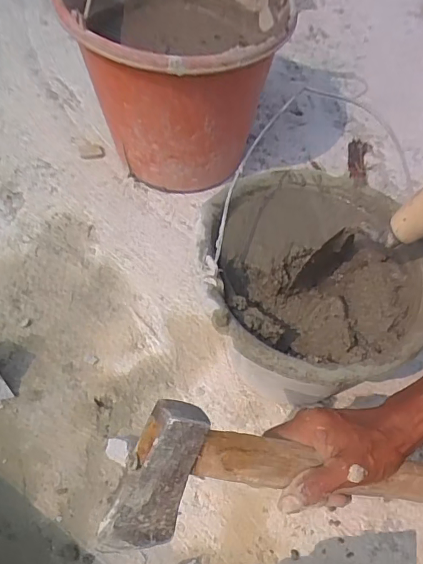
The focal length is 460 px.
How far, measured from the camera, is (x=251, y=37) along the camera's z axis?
78.5cm

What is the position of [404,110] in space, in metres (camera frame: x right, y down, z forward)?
(0.318, -0.249, 0.868)

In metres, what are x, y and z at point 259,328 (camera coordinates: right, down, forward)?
(0.045, 0.052, 0.435)

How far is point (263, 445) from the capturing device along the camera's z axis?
1.012 feet

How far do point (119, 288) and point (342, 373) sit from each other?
366mm

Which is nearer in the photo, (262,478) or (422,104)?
(262,478)

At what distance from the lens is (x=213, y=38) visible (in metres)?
0.78

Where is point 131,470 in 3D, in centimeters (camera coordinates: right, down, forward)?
(-5.2, 12.3, 27.5)

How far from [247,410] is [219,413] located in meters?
0.03

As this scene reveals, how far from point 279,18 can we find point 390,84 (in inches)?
12.34

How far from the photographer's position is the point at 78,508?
1.513 feet

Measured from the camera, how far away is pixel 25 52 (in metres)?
0.99

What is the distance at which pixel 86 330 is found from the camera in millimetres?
615

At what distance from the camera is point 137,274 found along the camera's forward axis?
67.3 centimetres

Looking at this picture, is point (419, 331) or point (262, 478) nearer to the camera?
point (262, 478)

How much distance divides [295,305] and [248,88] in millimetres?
292

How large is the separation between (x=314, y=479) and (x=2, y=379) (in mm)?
406

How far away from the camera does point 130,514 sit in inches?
11.03

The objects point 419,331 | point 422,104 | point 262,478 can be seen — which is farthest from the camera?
point 422,104

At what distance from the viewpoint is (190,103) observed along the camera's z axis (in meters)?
0.65

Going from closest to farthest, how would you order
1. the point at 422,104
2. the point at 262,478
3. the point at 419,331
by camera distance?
the point at 262,478 < the point at 419,331 < the point at 422,104

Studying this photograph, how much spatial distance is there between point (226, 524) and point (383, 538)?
0.17 metres
